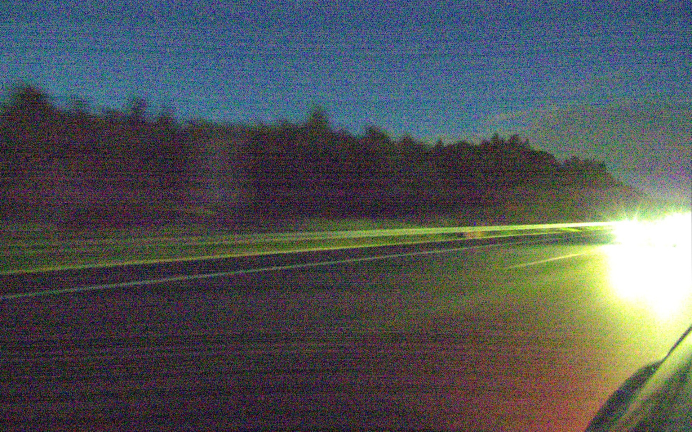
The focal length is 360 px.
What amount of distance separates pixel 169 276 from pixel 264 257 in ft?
12.5

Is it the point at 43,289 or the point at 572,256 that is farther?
the point at 572,256

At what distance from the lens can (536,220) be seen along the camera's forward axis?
1419 inches

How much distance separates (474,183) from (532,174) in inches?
1443

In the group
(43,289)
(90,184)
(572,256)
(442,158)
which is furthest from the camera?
(442,158)

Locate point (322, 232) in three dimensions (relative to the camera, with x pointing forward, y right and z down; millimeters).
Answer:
(15168, -824, 849)

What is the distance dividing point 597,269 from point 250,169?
863 inches

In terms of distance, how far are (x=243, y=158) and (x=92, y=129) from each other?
10.4 meters

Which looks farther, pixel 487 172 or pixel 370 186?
pixel 487 172

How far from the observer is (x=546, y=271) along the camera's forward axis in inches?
368

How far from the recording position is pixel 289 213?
2352 cm

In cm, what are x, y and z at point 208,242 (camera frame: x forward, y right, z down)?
(1207, -450, 100)

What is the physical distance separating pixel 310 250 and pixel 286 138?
21.0 metres

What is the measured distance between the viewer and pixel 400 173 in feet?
117

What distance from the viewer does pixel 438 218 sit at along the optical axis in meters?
27.7

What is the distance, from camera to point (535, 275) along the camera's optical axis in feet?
28.9

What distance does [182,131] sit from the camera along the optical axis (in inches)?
1041

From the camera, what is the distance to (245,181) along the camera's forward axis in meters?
25.8

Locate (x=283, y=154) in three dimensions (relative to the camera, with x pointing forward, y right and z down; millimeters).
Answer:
(30788, -4992, -4742)

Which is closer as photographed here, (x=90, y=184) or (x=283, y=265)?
(x=283, y=265)

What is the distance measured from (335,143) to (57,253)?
93.2 feet

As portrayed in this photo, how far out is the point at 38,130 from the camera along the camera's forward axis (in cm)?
2431

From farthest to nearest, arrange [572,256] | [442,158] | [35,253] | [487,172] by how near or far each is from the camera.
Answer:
[487,172]
[442,158]
[572,256]
[35,253]
